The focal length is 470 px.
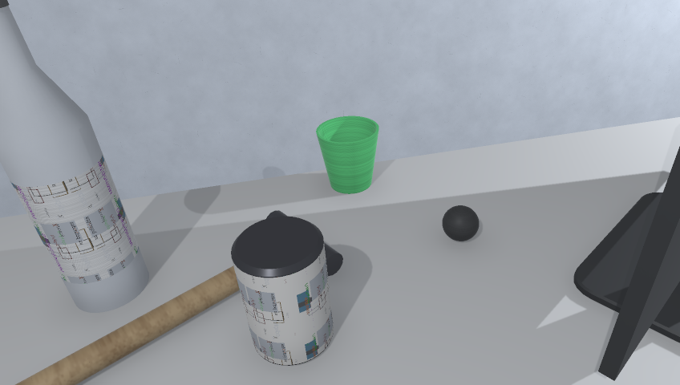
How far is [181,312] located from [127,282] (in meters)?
0.08

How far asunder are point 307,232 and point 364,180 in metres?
0.25

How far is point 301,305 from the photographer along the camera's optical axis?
0.37 m

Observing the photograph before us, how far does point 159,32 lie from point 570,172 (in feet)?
2.26

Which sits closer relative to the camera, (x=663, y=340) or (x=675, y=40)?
(x=663, y=340)

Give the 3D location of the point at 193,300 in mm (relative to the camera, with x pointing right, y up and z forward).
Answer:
(-139, -102, 448)

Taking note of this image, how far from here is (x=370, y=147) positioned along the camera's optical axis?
0.59 m

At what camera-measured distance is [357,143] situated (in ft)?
1.88

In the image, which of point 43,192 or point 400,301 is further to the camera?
point 400,301

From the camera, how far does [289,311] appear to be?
1.202 ft

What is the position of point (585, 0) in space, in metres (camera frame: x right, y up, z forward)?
(0.476, 0.372, 0.913)

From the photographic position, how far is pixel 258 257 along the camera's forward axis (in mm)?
359

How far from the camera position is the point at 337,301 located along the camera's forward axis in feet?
1.52

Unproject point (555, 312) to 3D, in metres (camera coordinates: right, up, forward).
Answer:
(0.198, -0.110, 0.434)

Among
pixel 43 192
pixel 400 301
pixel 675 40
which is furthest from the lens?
pixel 675 40

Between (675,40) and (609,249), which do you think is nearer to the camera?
(609,249)

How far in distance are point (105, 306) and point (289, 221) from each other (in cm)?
22.6

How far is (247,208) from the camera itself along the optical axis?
613 mm

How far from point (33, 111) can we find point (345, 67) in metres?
0.61

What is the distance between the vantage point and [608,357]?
0.759 ft

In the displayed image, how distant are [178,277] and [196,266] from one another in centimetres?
2.2

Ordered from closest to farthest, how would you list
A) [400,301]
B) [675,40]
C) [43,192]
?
[43,192]
[400,301]
[675,40]

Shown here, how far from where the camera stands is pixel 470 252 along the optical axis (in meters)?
0.51
